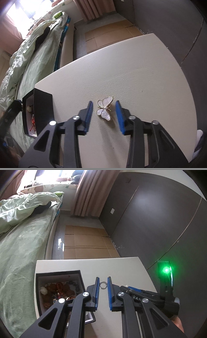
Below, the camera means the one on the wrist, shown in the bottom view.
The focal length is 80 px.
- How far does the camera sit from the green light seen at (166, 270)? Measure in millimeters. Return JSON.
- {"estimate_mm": 116}
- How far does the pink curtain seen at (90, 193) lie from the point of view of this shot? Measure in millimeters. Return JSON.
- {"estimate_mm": 993}
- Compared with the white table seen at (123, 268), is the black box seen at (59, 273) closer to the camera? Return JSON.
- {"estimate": true}
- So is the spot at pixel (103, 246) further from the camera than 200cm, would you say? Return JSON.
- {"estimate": false}
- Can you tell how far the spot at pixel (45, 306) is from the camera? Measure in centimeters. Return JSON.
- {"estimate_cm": 11.0}
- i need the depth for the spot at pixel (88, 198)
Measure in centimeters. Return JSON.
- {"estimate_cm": 107.0}
